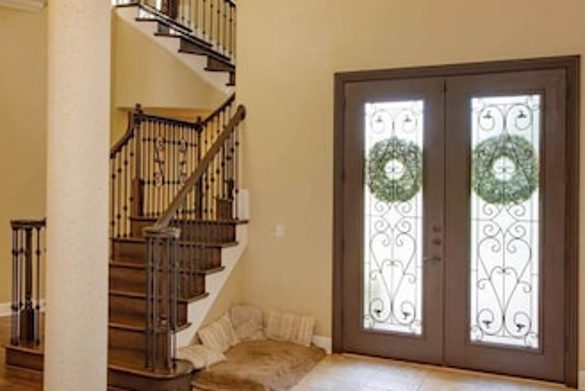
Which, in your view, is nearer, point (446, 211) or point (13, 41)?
point (446, 211)

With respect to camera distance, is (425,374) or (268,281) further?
(268,281)

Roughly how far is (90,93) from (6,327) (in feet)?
13.3

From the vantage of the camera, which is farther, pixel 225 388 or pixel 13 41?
pixel 13 41

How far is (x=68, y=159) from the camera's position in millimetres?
2366

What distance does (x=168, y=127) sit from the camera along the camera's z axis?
235 inches

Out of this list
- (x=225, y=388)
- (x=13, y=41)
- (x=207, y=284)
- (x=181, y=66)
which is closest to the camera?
(x=225, y=388)

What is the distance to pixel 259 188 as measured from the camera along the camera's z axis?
5.01m

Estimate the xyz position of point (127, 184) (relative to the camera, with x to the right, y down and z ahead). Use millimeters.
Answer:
(-1732, -109, 5574)

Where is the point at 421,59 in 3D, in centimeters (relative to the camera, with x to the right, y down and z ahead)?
(107, -112, 441)

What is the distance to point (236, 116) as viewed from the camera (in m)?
5.02

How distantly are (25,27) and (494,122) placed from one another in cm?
510

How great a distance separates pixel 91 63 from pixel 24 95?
13.9 ft

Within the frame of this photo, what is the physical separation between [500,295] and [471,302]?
224 millimetres

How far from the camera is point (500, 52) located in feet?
13.7

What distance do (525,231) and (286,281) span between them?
2087mm

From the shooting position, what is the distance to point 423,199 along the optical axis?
14.4 ft

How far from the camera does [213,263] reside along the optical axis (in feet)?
15.8

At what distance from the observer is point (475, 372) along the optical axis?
4221 mm

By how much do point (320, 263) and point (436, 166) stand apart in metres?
1.32

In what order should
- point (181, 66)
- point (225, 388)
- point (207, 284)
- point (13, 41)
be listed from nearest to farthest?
point (225, 388) < point (207, 284) < point (13, 41) < point (181, 66)

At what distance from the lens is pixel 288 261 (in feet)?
16.1

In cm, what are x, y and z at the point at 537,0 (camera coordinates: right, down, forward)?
(187, -148, 407)
